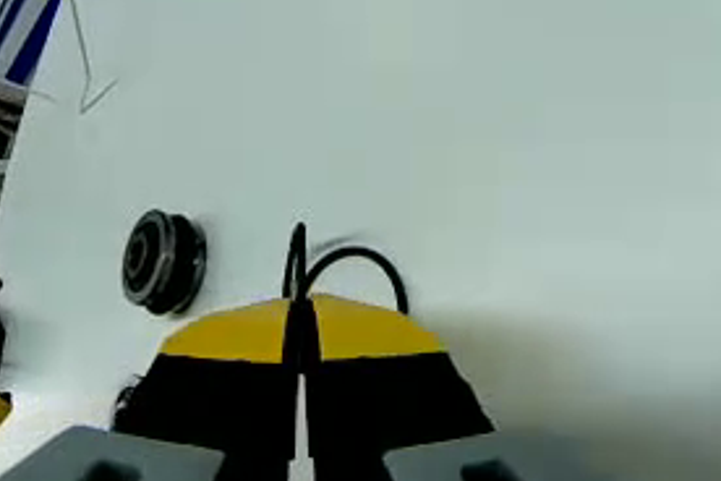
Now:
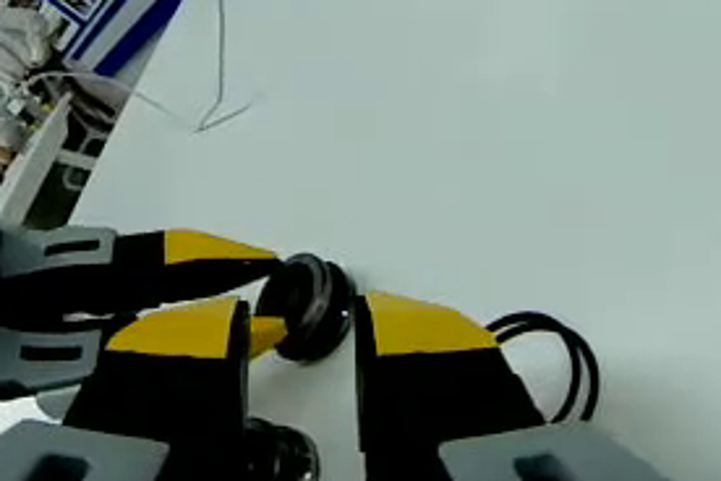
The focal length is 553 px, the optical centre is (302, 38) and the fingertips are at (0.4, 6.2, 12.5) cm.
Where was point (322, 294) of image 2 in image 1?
[167, 248]
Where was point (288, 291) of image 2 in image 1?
[140, 252]
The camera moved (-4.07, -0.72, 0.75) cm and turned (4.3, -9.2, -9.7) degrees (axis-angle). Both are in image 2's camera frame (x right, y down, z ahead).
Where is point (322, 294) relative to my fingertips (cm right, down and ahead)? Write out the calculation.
Same point in image 1: (167, 248)
Lens distortion: too large to triangulate
Depth ≈ 19.0 cm
Right of the camera ≈ 0.7 cm
Down from the camera ≈ 9.5 cm
Offset = (right, down, depth) - fingertips = (0.7, 9.5, 19.0) - (0.4, 6.2, 12.5) = (0.3, 3.3, 6.5) cm
Between the fingers? no
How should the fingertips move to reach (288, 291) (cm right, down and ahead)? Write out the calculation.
Same point in image 1: (140, 252)
Lens distortion: too large to triangulate
Depth ≈ 20.0 cm
Right of the camera ≈ -0.6 cm
Down from the camera ≈ 9.9 cm
Offset = (right, down, depth) - fingertips = (-0.6, 9.9, 20.0) - (0.4, 6.2, 12.5) = (-1.0, 3.7, 7.5) cm
Between the fingers? no
